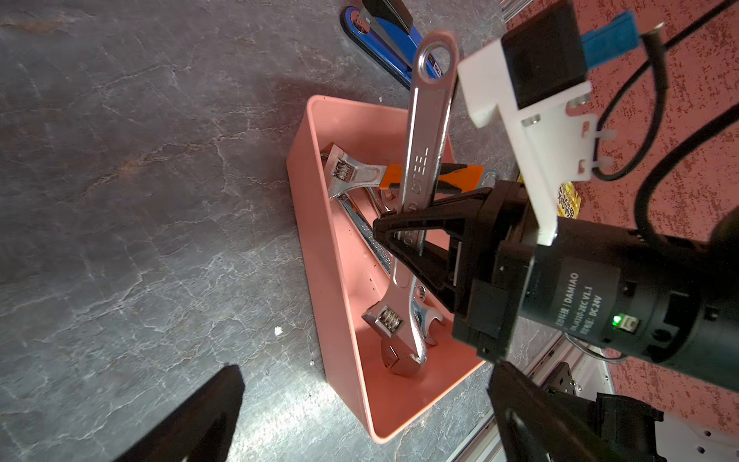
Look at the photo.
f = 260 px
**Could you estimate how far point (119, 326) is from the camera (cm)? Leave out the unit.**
17.3

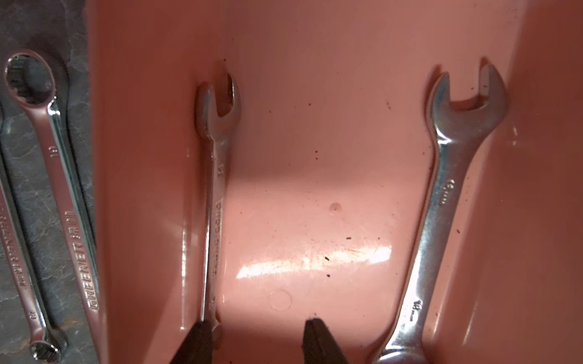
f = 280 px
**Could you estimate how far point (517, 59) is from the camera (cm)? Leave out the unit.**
13.6

